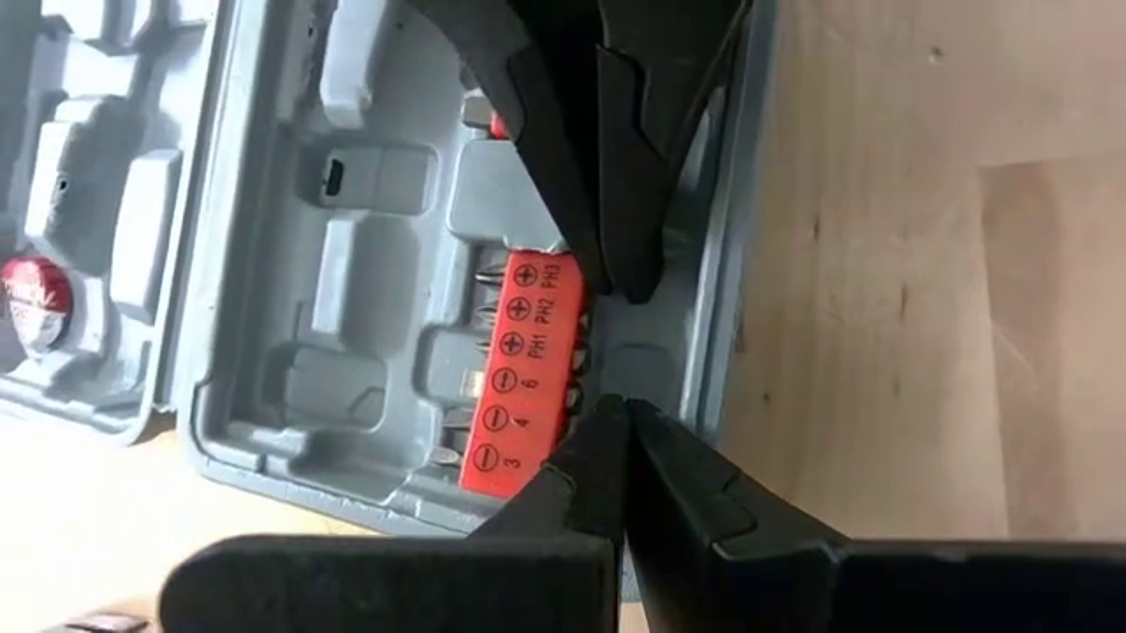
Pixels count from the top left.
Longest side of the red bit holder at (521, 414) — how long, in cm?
4.5 centimeters.

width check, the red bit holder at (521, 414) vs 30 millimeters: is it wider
no

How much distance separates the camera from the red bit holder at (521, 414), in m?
The red bit holder at (521, 414) sits about 0.105 meters away.

